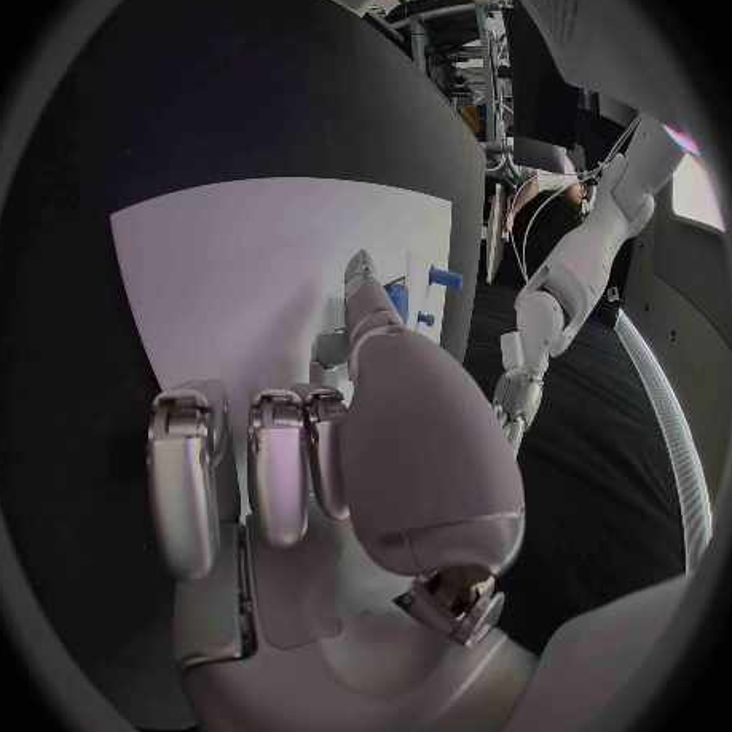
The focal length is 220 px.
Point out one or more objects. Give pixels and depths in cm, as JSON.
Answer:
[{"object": "board", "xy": [233, 267], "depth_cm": 8.8}]

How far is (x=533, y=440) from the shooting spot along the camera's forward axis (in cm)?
87.3

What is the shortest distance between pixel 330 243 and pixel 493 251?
1643 millimetres

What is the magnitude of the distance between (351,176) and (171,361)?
0.484 feet

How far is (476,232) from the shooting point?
0.502 metres

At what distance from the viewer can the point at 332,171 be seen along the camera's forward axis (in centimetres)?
11.9

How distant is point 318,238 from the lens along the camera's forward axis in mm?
125

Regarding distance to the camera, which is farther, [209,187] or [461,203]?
[461,203]

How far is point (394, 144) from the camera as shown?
0.160 meters

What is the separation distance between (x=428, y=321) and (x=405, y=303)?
0.095 metres

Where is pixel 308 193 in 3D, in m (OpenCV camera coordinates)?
(-0.034, -0.083, 0.110)

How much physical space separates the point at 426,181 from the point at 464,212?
21.8cm

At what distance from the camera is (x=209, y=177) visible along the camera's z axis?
0.066 m

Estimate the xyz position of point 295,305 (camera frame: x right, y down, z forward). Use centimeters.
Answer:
(-4.3, -3.0, 12.5)

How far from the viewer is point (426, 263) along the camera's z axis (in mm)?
252

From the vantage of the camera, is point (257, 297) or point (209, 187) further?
point (257, 297)

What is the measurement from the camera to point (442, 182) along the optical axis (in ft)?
0.861

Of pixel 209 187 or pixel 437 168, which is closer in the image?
pixel 209 187
